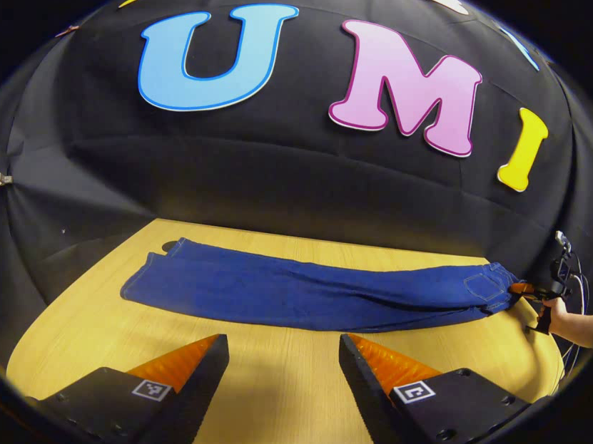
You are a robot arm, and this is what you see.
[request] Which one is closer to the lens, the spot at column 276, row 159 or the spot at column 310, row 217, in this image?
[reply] The spot at column 276, row 159.
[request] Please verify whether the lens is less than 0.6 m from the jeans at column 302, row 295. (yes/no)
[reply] Yes.
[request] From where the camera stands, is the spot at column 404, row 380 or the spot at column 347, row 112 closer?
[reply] The spot at column 404, row 380.
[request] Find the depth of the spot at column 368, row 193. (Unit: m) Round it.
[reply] 0.48 m.
